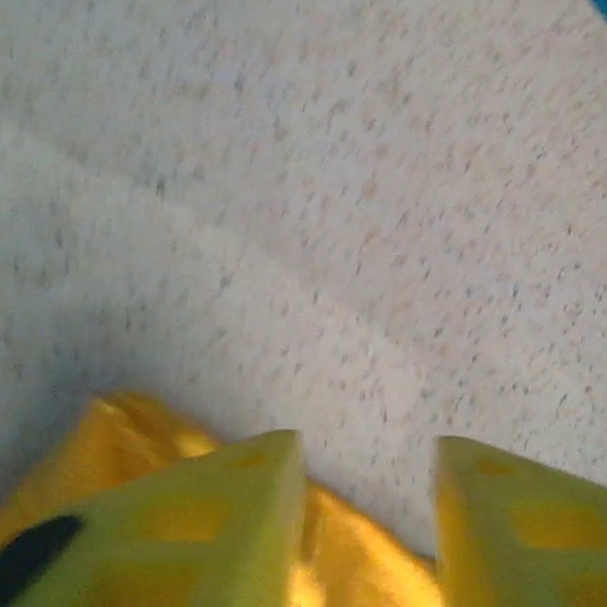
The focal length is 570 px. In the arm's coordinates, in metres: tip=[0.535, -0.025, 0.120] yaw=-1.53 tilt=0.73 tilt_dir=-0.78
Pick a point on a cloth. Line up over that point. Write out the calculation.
Cloth: pixel (128, 435)
Spot straight below the gripper: (190, 364)
Gap right in the image ≈ -0.020 m
Gap up in the image ≈ -0.019 m
Image right, in the arm's axes = (cos(yaw), sin(yaw)) = (cos(-1.53), sin(-1.53)) = (0.041, -0.999)
Image up, in the arm's axes = (-sin(yaw), cos(yaw)) = (0.999, 0.041)
Move = gap right * image right + gap up * image up = -0.020 * (0.041, -0.999) + (-0.019) * (0.999, 0.041) = (-0.020, 0.019) m
Goal = tip + move = (0.535, -0.025) + (-0.020, 0.019) = (0.515, -0.006) m
Distance to move = sqrt((-0.020)^2 + 0.019^2) = 0.028 m
Lined up already (within 0.02 m)? 0.028 >= 0.02, so no
